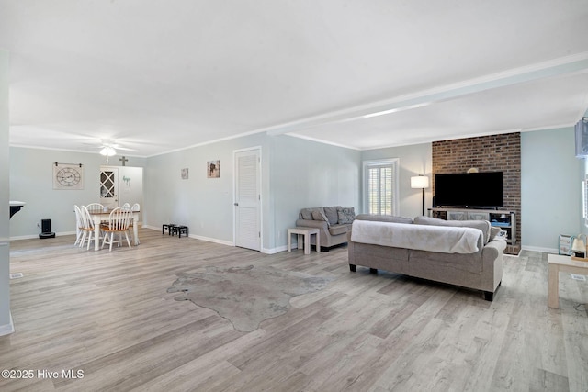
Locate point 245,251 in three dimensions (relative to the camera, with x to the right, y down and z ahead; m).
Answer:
(-0.97, 1.11, 5.86)

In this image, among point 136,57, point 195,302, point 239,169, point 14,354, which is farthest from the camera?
point 239,169

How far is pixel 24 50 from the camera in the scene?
2447 mm

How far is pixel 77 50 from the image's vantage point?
2465 mm

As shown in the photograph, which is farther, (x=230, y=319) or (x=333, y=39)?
(x=230, y=319)

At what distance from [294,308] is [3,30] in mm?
3300

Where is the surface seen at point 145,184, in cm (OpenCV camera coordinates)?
(-484, -39, 950)

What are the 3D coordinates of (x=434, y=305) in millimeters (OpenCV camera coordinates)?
(1464, 1142, 3041)

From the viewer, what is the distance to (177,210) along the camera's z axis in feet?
26.9

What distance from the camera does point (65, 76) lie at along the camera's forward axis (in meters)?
3.00

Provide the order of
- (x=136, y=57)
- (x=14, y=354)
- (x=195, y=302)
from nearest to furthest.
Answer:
(x=14, y=354) < (x=136, y=57) < (x=195, y=302)

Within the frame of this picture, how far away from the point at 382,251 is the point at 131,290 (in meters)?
3.20

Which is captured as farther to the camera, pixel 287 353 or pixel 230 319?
pixel 230 319

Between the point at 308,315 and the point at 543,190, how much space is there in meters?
5.48

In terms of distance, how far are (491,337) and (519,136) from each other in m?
4.95

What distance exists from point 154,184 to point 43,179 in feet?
8.75

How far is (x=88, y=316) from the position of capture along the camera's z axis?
9.19 feet

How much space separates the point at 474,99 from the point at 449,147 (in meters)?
3.13

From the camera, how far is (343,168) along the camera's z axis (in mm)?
7613

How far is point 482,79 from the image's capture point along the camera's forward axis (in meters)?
3.03

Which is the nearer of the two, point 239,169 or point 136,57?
point 136,57

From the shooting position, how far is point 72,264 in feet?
15.6

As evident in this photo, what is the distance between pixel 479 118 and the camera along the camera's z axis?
188 inches
